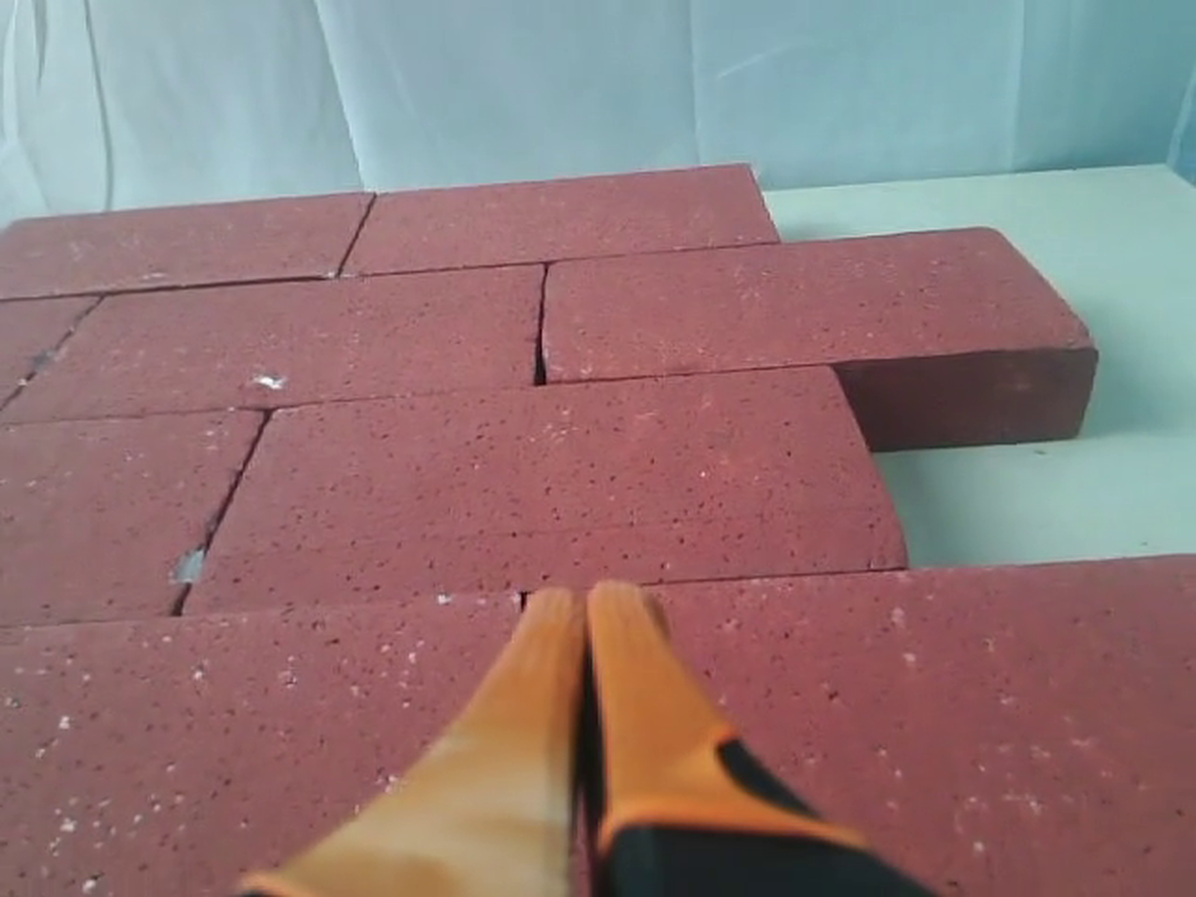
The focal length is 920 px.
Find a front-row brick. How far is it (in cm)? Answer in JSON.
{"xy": [724, 475], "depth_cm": 33.5}
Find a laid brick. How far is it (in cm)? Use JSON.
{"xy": [953, 344], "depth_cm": 39.3}
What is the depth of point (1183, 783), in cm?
22.7
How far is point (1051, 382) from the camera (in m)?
0.396
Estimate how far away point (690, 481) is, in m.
0.334
